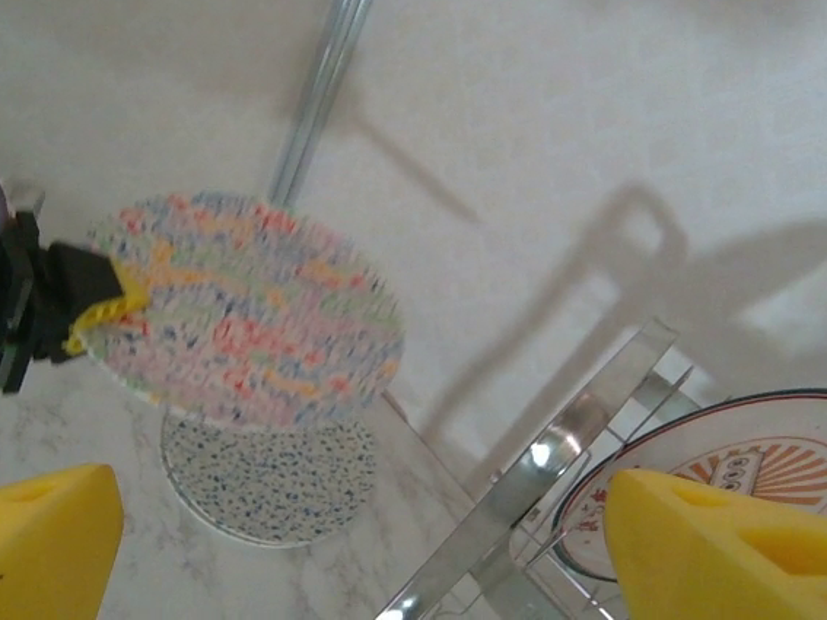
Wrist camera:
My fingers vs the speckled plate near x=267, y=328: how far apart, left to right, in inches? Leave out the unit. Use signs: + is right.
-2.8
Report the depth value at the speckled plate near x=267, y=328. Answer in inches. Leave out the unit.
16.7
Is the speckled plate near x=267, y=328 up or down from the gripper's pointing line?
down
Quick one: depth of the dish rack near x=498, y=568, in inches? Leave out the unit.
10.3
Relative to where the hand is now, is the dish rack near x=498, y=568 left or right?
right
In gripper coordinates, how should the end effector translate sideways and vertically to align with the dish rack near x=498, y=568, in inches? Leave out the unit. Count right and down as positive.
(2.4, 6.3)
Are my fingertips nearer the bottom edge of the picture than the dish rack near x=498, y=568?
no
